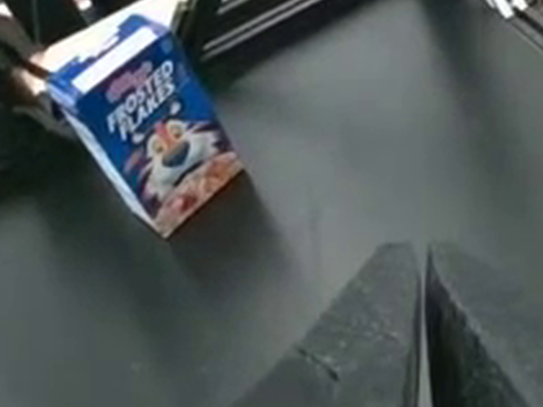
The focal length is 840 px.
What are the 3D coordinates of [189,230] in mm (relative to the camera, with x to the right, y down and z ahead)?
(-51, 16, 545)

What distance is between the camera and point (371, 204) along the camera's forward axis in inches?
19.75

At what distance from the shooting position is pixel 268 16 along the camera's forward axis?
66.2 centimetres

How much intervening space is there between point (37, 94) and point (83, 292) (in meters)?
0.175

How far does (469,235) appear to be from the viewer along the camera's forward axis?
18.10 inches

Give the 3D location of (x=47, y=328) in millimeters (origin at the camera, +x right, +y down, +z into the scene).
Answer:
(-136, 75, 532)

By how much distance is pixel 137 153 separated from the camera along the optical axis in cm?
51.2

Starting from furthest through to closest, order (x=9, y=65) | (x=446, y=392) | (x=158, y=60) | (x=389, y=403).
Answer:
1. (x=9, y=65)
2. (x=158, y=60)
3. (x=446, y=392)
4. (x=389, y=403)

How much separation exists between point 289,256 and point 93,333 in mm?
126

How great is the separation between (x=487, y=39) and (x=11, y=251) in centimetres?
36.1

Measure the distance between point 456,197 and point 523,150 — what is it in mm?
50

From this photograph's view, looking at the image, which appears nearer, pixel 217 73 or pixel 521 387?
pixel 521 387

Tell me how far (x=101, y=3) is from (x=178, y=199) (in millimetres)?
1094

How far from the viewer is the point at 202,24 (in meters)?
0.637

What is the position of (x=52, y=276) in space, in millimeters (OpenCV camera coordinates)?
(-141, 46, 564)

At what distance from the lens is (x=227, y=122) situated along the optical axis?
0.605 metres

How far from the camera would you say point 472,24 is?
0.582 m

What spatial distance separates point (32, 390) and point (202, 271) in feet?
0.383

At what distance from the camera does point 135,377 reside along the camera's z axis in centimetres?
48.1

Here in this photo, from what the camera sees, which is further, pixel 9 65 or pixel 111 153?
pixel 9 65

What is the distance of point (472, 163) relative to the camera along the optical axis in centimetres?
49.4

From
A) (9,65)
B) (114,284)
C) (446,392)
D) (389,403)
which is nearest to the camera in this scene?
(389,403)

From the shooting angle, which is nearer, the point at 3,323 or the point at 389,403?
the point at 389,403
